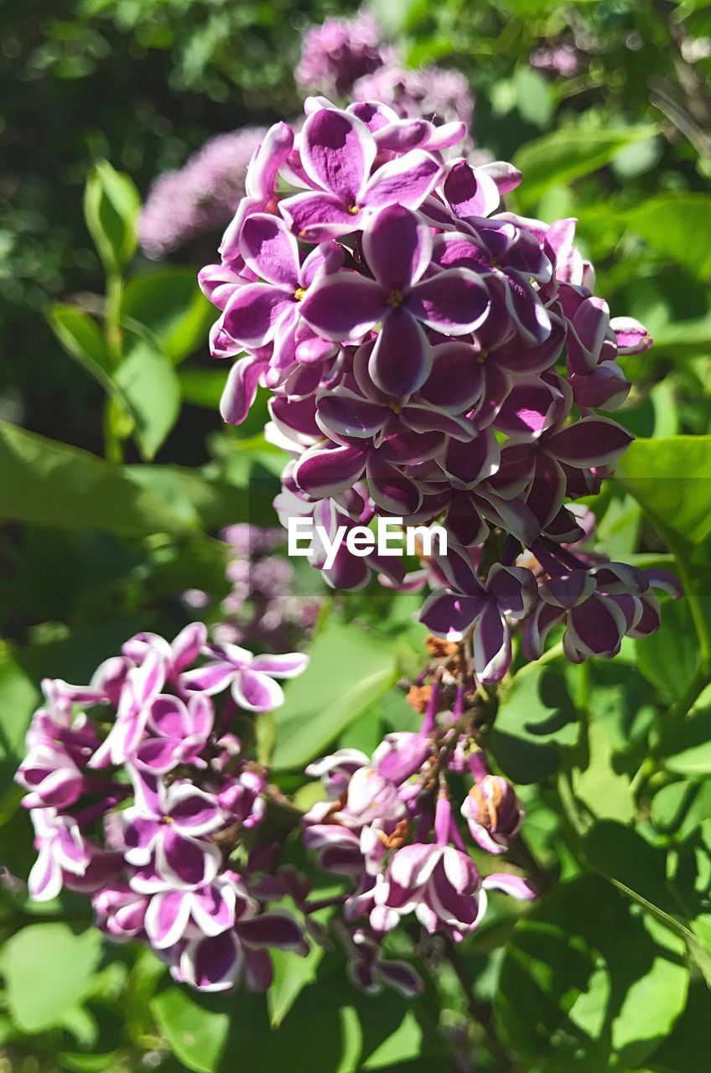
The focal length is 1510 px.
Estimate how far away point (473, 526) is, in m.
0.24
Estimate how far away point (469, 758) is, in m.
0.26
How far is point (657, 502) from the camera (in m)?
0.27
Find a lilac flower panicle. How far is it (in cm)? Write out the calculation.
Position in the image: (432, 375)
Edge pixels: (308, 102), (582, 655)
Span in the image = √((582 − 308)² + (655 − 102)²) = 617 px
True span ≈ 9.5 cm
Depth = focal length × true span ÷ span in the image = 1510 × 9.5 ÷ 617 = 23.2 cm
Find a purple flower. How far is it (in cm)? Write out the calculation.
Position in the image: (398, 302)
Edge pixels: (383, 390), (412, 211)
Span in the image = √((412 − 383)² + (390 − 211)²) = 181 px
True span ≈ 2.6 cm
Depth = focal length × true span ÷ span in the image = 1510 × 2.6 ÷ 181 = 21.7 cm
